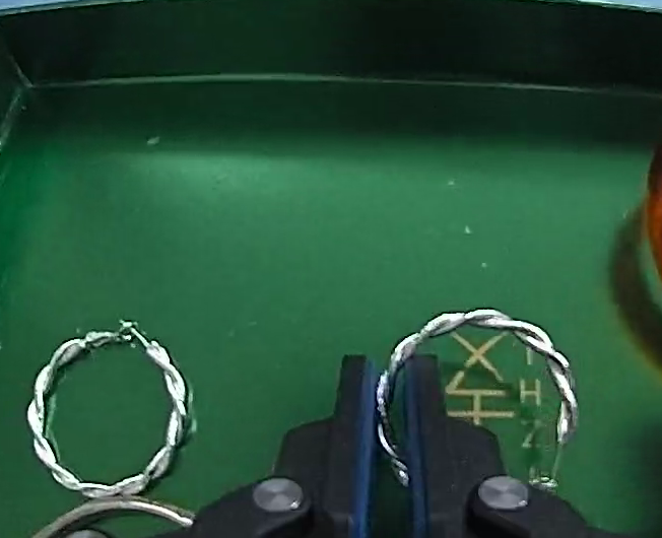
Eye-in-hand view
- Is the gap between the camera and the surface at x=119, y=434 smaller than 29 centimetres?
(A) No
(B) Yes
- (B)
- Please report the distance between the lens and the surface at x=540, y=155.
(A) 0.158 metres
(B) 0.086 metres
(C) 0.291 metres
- (A)
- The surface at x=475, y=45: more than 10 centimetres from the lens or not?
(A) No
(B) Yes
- (B)
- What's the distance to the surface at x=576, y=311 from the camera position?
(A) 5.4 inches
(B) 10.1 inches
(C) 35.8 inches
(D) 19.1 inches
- (A)
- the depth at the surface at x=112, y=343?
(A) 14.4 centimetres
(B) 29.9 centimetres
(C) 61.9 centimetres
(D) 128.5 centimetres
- (A)
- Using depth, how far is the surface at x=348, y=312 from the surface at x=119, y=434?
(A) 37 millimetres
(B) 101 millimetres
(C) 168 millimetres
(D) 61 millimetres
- (D)
